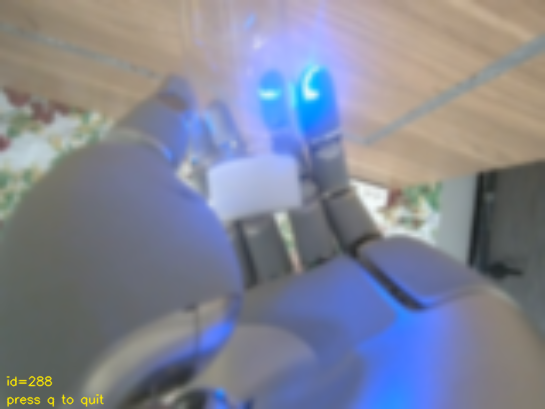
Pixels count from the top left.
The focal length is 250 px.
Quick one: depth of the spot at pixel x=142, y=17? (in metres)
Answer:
approximately 0.271 metres
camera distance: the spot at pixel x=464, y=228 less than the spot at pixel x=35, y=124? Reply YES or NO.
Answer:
NO
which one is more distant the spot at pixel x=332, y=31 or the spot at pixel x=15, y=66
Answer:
the spot at pixel x=15, y=66
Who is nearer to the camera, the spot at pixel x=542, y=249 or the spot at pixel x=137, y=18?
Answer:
the spot at pixel x=137, y=18
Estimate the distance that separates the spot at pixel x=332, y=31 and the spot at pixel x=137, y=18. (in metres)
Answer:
approximately 0.205 metres
